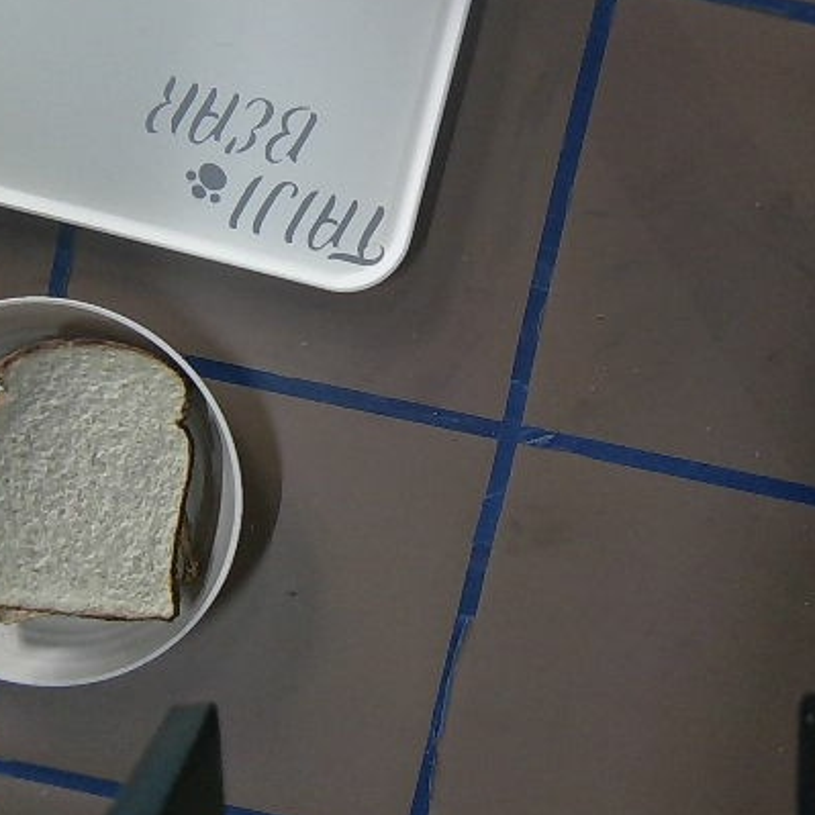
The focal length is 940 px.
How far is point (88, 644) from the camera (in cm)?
50.2
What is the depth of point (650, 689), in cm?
50.7
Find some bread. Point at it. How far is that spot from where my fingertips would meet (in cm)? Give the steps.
Where the fingertips would meet: at (504, 726), depth ≈ 16.0 cm
Bread: at (82, 450), depth ≈ 46.4 cm
Forward = object depth - fingertip depth = 46.4 - 16.0 = 30.4 cm
Right of the fingertips ≈ -18.7 cm
Down from the fingertips ≈ -2.1 cm
Total distance = sqrt(forward^2 + right^2 + down^2) = sqrt(30.4^2 + (-18.7)^2 + (-2.1)^2) = 35.8 cm
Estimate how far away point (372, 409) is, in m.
0.496
